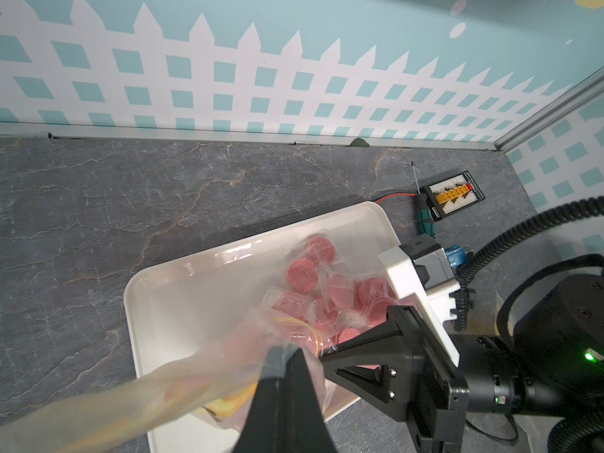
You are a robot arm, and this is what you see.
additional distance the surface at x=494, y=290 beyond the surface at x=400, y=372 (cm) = 27.7
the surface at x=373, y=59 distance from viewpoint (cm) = 39.7
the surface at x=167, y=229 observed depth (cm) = 33.2
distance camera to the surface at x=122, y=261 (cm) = 30.0
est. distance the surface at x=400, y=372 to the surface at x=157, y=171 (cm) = 37.2
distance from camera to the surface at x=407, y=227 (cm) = 48.0
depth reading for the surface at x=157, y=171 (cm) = 35.4
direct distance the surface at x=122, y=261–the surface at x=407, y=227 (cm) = 45.5
